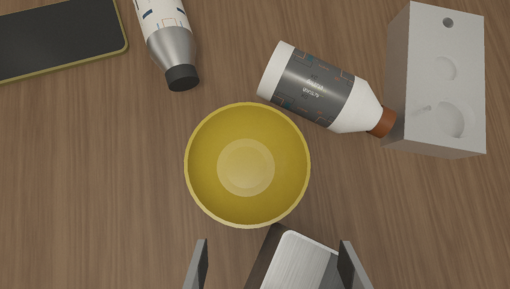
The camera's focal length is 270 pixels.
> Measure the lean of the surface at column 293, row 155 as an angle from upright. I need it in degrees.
31 degrees
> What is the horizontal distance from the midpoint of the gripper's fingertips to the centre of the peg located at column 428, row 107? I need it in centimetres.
19 centimetres
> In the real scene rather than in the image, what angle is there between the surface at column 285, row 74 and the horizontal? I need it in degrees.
24 degrees
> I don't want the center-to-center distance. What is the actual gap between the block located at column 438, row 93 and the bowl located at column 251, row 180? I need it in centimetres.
9 centimetres
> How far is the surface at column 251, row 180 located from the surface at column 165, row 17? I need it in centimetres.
17 centimetres
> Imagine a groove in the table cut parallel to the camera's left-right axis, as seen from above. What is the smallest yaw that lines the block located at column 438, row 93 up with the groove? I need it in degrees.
81 degrees
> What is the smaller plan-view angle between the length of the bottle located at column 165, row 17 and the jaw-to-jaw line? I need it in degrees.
70 degrees
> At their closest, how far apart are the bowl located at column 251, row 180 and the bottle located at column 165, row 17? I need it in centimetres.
4 centimetres
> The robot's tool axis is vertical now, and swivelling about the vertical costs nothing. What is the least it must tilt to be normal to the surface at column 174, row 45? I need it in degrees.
25 degrees
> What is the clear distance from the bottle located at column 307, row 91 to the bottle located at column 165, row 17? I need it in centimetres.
6 centimetres
